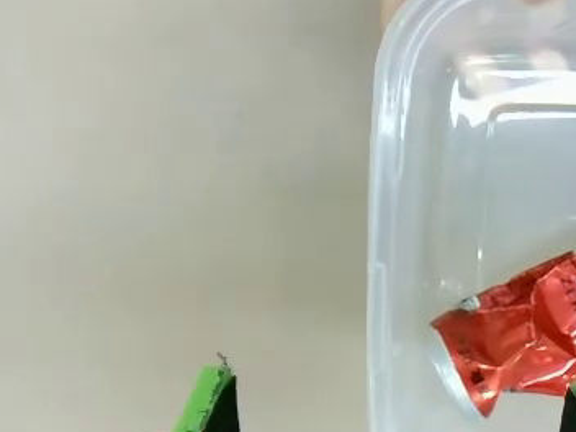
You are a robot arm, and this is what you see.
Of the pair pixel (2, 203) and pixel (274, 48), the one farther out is pixel (2, 203).
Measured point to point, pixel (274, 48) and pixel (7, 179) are 235 millimeters apart.
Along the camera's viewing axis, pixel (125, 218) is 427 millimeters out.
